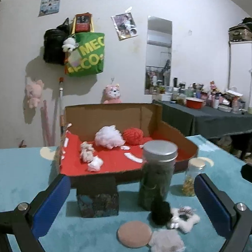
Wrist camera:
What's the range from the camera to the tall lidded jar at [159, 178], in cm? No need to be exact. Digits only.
23
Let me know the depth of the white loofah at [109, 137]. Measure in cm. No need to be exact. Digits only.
48
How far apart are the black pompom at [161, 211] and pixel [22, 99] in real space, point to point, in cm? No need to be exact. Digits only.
151
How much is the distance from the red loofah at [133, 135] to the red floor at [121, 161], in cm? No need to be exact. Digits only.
13
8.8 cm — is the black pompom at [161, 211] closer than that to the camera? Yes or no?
No
